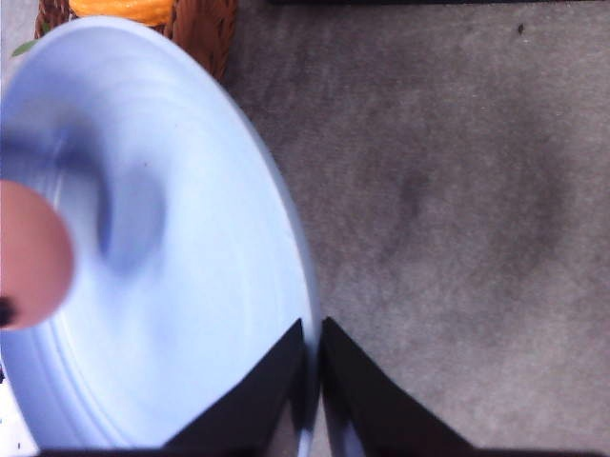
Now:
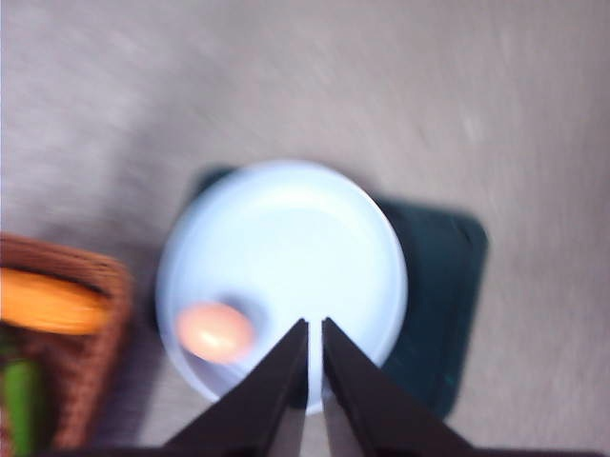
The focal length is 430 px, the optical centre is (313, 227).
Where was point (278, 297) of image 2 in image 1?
out of view
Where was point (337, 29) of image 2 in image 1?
out of view
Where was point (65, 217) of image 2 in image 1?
out of view
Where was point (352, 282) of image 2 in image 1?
out of view
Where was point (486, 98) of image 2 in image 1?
out of view
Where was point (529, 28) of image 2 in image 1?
out of view
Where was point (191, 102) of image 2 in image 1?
out of view
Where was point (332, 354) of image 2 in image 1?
on the gripper
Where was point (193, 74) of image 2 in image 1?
out of view
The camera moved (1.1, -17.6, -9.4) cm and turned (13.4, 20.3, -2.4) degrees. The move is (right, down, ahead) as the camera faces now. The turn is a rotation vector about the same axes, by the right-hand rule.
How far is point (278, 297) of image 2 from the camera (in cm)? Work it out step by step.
Same point in image 1: out of view, so can't triangulate
Estimated depth ≈ 35.9 cm
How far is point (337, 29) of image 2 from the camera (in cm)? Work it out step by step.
Same point in image 1: out of view, so can't triangulate
Estimated depth ≈ 43.5 cm
